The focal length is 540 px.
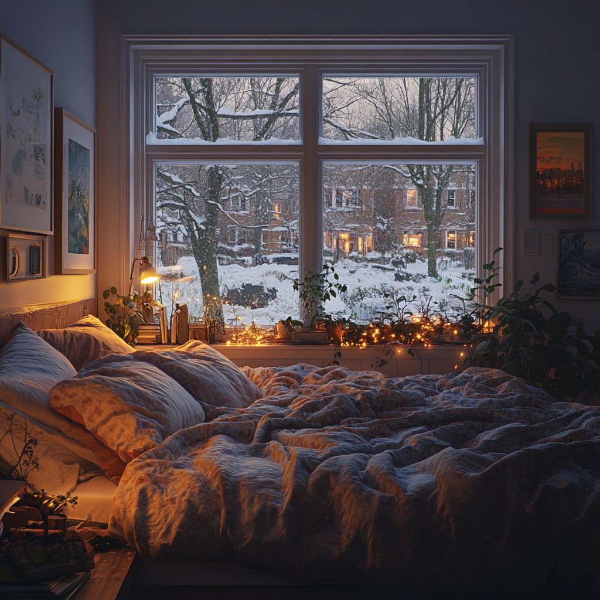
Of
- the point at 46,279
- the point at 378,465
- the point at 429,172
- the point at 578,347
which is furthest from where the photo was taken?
the point at 429,172

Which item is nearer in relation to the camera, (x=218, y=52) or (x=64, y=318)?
(x=64, y=318)

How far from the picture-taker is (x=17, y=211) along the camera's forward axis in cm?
236

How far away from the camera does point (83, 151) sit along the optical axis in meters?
3.31

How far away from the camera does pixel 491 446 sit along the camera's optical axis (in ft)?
5.74

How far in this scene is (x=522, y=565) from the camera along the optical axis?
1.33 metres

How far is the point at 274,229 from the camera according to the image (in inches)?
155

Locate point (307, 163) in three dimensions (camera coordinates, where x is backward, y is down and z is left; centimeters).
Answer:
(-387, -98, -5)

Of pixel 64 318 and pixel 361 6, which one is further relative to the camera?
pixel 361 6

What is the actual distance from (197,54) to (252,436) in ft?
9.75

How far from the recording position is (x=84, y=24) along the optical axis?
3.39 m

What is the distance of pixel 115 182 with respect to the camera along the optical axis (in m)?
3.69

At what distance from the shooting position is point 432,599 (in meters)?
1.33

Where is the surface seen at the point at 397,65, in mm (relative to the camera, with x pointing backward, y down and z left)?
(-3865, -1684, -702)

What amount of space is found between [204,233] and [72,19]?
154 cm

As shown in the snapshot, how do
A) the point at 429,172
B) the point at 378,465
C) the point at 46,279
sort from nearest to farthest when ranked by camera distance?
the point at 378,465 → the point at 46,279 → the point at 429,172

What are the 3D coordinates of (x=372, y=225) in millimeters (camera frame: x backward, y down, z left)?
(-3943, -548, -531)

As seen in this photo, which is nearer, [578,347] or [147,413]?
[147,413]

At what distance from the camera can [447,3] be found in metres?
3.67

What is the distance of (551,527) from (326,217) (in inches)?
113

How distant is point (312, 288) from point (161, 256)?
3.72 ft

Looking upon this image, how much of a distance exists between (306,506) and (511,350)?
2255mm

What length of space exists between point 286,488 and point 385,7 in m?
3.39
